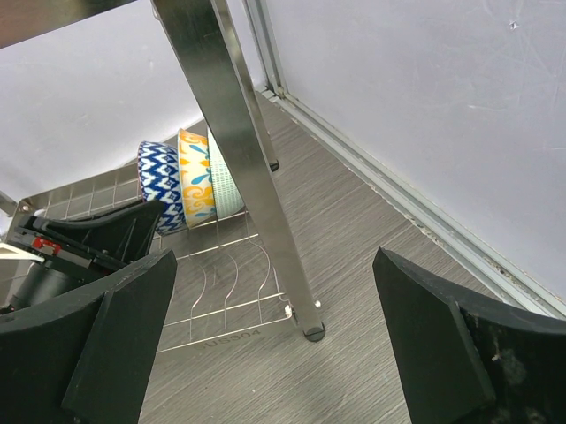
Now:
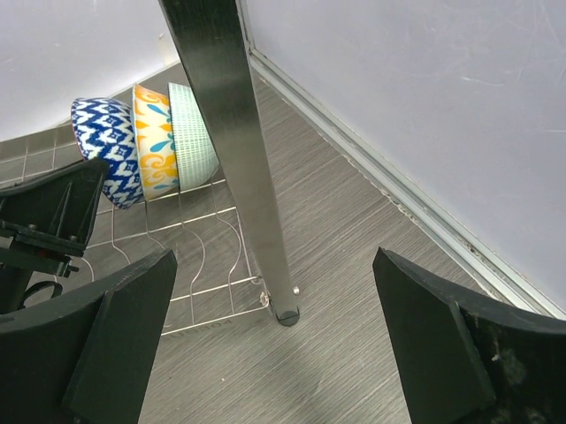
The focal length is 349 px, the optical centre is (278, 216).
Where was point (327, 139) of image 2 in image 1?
[353, 169]
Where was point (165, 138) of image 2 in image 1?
[204, 172]
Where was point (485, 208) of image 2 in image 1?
[509, 228]
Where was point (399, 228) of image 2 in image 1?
[421, 249]
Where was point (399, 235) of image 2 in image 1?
[421, 256]
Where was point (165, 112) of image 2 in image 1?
[204, 151]
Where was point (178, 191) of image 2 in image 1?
[215, 219]
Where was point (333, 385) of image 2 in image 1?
[357, 399]
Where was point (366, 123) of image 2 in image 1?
[390, 153]
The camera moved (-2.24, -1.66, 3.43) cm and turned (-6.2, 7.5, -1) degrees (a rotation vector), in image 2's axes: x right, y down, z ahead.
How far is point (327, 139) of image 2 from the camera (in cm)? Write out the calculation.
Same point in image 1: (353, 169)
Lens distortion: small
Without the rotation = (353, 169) rotated by (6.2, -7.5, 1) degrees = (308, 132)
Shift in x = 308 − 327 = -19 px
Pixels from centre = 308 − 278 = 30 px
Depth = (focal length × move right − pixels from centre × move ahead) / shift = (349 × (-2.24) − 30 × 3.43) / (-19) = (-781.76 − 102.9) / (-19) = -884.66 / (-19) = 46.6 cm
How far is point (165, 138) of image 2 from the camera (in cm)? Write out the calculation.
Same point in image 1: (204, 172)
Lens distortion: small
Without the rotation = (204, 172) rotated by (6.2, -7.5, 1) degrees = (154, 129)
Shift in x = 154 − 165 = -11 px
Pixels from centre = 154 − 278 = -124 px
Depth = (focal length × move right − pixels from centre × move ahead) / shift = (349 × (-2.24) − (-124) × 3.43) / (-11) = (-781.76 − (-425.32)) / (-11) = -356.44 / (-11) = 32.4 cm
